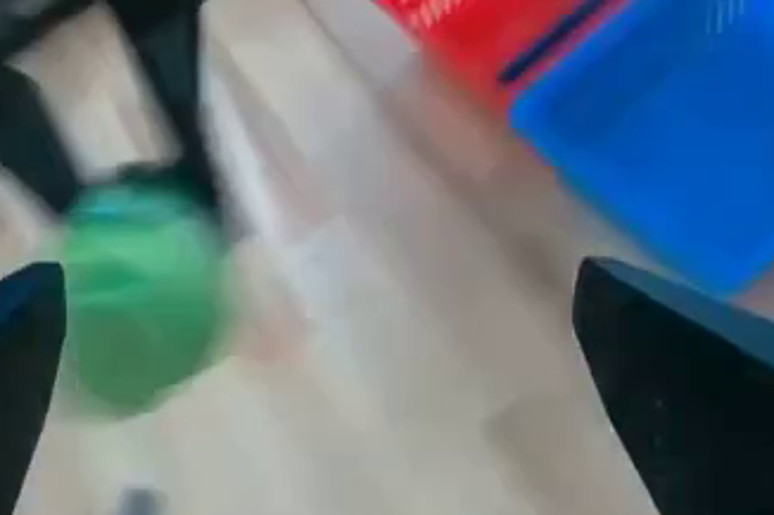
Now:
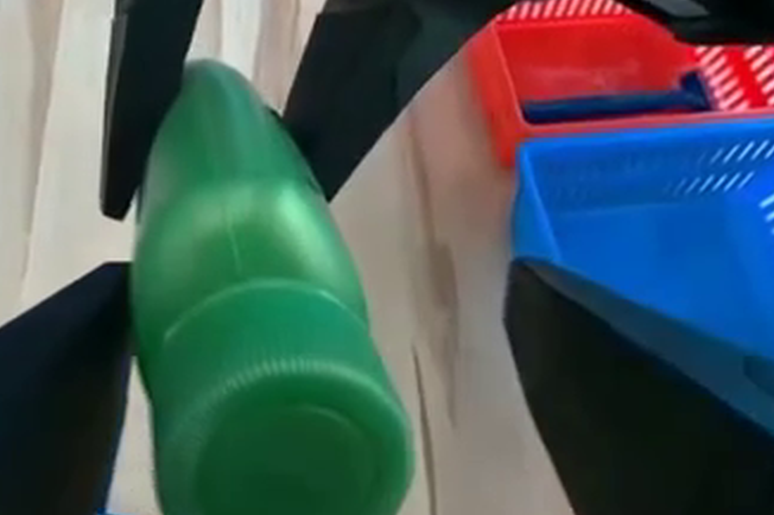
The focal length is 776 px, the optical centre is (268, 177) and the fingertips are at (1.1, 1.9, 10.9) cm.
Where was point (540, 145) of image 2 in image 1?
[525, 100]
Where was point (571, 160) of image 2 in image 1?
[565, 90]
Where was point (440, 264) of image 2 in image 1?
[527, 251]
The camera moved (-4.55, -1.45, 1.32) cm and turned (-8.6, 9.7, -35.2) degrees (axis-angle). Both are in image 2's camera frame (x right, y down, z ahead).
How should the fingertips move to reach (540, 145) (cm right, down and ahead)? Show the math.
Match in image 1: (525, 100)
Lens distortion: small
Corrected for the turn = (525, 100) rotated by (8.6, -9.7, 35.2) degrees = (427, 113)
Shift in x = 427 - 540 = -113 px
Pixels from centre = 427 - 268 = 159 px
Depth = (focal length * move right - pixels from centre * move ahead) / shift = (776 * (-4.55) - 159 * 1.32) / (-113) = (-3530.8 - 209.88) / (-113) = -3740.68 / (-113) = 33.1 cm
Right of the camera = (x - centre x) * depth / focal length = (540 - 268) * 33.1 / 776 = 11.6 cm
Down from the camera = (y - centre y) * depth / focal length = (145 - 177) * 33.1 / 776 = -1.4 cm
From the fingertips = (right, down, depth) - fingertips = (11.6, -1.4, 33.1) - (1.1, 1.9, 10.9) = (10.5, -3.3, 22.2) cm
Would closing now pinch that exact spot? no
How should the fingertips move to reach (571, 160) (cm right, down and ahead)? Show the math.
Match in image 1: (565, 90)
Lens distortion: small
Corrected for the turn = (565, 90) rotated by (8.6, -9.7, 35.2) degrees = (462, 128)
Shift in x = 462 - 571 = -109 px
Pixels from centre = 462 - 268 = 194 px
Depth = (focal length * move right - pixels from centre * move ahead) / shift = (776 * (-4.55) - 194 * 1.32) / (-109) = (-3530.8 - 256.08) / (-109) = -3786.88 / (-109) = 34.7 cm
Right of the camera = (x - centre x) * depth / focal length = (571 - 268) * 34.7 / 776 = 13.5 cm
Down from the camera = (y - centre y) * depth / focal length = (160 - 177) * 34.7 / 776 = -0.8 cm
From the fingertips = (right, down, depth) - fingertips = (13.5, -0.8, 34.7) - (1.1, 1.9, 10.9) = (12.4, -2.7, 23.8) cm
Would closing now pinch that exact spot? no
